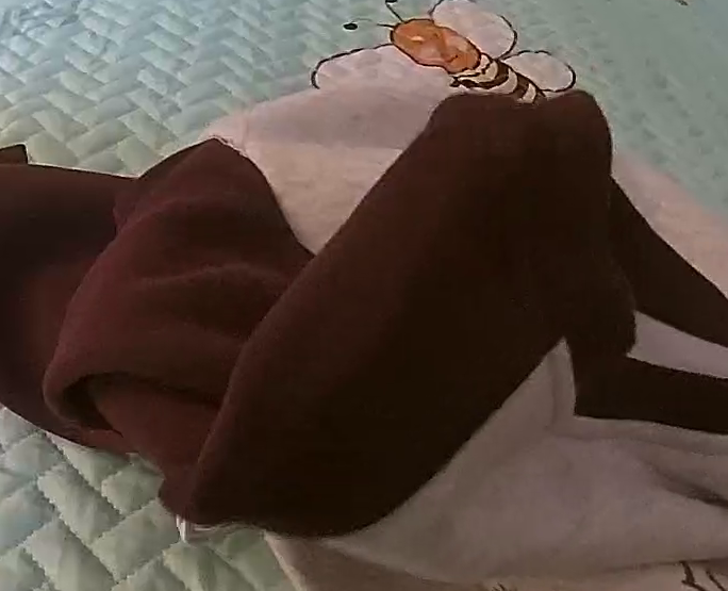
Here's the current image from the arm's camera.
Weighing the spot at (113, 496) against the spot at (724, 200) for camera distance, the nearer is the spot at (113, 496).
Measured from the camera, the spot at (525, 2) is 54.3 centimeters away.
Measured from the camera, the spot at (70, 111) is 35.6 centimeters away.
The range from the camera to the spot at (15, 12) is 41.9 centimeters.
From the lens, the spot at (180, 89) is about 37.9 centimeters away.
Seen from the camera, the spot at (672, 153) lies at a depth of 43.6 centimeters.
